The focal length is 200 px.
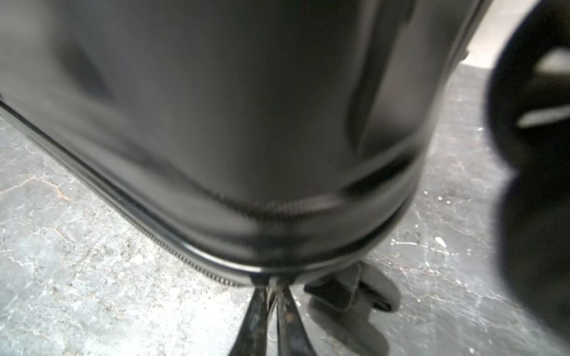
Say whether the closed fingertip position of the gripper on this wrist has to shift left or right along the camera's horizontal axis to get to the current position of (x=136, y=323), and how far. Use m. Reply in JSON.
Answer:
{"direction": "left", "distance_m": 0.116}

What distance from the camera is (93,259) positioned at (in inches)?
7.68

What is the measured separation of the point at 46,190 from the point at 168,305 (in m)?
0.224

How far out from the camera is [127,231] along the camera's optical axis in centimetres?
20.9

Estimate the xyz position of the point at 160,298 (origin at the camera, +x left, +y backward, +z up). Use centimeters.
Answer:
(10.0, -17.3, -9.7)

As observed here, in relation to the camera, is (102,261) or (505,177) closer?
(102,261)

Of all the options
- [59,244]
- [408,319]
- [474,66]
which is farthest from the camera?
[474,66]

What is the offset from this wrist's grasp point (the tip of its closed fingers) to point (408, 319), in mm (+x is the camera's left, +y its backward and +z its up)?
(-102, -60, -52)

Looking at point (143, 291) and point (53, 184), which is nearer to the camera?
point (143, 291)

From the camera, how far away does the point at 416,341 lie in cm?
14.7

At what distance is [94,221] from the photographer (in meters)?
0.218

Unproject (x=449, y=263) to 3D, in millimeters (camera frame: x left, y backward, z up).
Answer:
(-153, -175, -70)

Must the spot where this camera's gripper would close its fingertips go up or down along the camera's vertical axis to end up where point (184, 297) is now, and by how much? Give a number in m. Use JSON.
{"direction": "down", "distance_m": 0.046}

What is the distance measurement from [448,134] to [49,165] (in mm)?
529

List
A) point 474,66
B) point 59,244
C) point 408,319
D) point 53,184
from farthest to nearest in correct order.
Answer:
1. point 474,66
2. point 53,184
3. point 59,244
4. point 408,319

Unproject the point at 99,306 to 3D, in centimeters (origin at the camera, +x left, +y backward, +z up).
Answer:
(15.3, -17.2, -10.4)

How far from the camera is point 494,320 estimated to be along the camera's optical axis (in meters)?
0.152

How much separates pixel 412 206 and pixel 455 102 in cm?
19.7

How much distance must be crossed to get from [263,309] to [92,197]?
0.263 m

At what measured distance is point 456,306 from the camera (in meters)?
0.158

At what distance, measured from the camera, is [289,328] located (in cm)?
7.2

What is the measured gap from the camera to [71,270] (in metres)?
0.190

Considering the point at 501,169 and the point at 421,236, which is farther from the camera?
the point at 501,169

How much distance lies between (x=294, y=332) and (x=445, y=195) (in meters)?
0.225

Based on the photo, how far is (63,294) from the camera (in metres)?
0.179

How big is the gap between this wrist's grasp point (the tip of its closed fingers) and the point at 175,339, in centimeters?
12.1

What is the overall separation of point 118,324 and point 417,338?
0.775 feet
